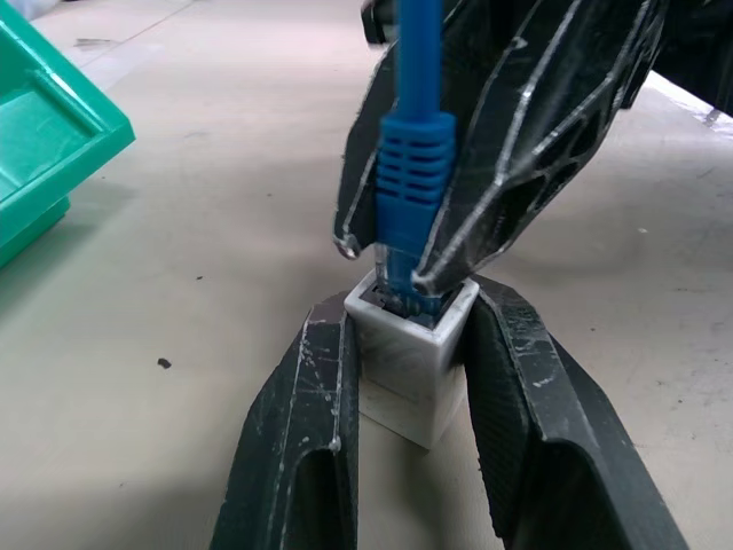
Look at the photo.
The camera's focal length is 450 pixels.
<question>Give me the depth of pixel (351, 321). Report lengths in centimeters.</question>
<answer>8.2 centimeters</answer>
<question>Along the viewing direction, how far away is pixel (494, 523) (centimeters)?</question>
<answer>6.9 centimeters</answer>
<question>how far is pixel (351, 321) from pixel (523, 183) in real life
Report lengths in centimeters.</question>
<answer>3.7 centimeters</answer>
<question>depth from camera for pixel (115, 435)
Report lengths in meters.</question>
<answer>0.096 meters</answer>
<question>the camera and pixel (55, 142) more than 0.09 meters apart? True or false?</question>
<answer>true</answer>
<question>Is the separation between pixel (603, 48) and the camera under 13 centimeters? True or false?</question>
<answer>true</answer>
